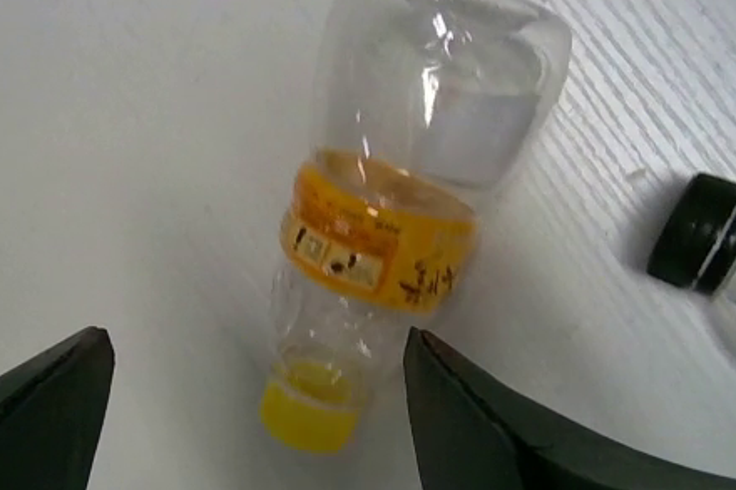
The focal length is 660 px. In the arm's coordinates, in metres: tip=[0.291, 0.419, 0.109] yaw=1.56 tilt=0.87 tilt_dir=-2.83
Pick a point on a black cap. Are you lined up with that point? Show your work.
Black cap: at (733, 239)
Spot straight below the gripper: (324, 316)
Gap right in the image ≈ 0.108 m
Gap up in the image ≈ 0.024 m
Image right, in the arm's axes = (cos(yaw), sin(yaw)) = (cos(1.56), sin(1.56)) = (0.011, 1.000)
Image up, in the arm's axes = (-sin(yaw), cos(yaw)) = (-1.000, 0.011)
Move = gap right × image right + gap up × image up = 0.108 × (0.011, 1.000) + 0.024 × (-1.000, 0.011) = (-0.023, 0.108) m
Target = tip + move = (0.291, 0.419) + (-0.023, 0.108) = (0.268, 0.527) m
Distance to move = √((-0.023)² + 0.108²) = 0.110 m
Lined up (within 0.02 m)? 0.110 ≥ 0.02, so no
